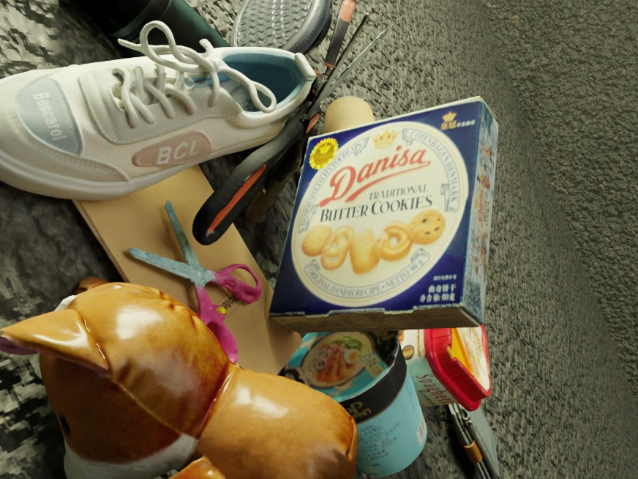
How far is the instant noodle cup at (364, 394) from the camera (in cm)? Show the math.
Opposite edges: (283, 375), (409, 375)
Actual size across the line of sight ≈ 11.4 cm
Size in pixels = 409 - 283 = 126 px
Focal length ≈ 670 px
Distance from the camera = focal length × actual size / size in pixels = 670 × 11.4 / 126 = 60.6 cm
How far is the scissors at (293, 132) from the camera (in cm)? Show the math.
Opposite edges: (384, 34), (193, 228)
Actual size across the line of sight ≈ 21.4 cm
Size in pixels = √((384 - 193)² + (228 - 34)²) = 272 px
Distance from the camera = focal length × actual size / size in pixels = 670 × 21.4 / 272 = 52.7 cm
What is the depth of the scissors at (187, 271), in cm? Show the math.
Opposite edges: (129, 248), (237, 362)
Actual size across the line of sight ≈ 11.6 cm
Size in pixels = √((237 - 129)² + (362 - 248)²) = 157 px
Distance from the camera = focal length × actual size / size in pixels = 670 × 11.6 / 157 = 49.5 cm
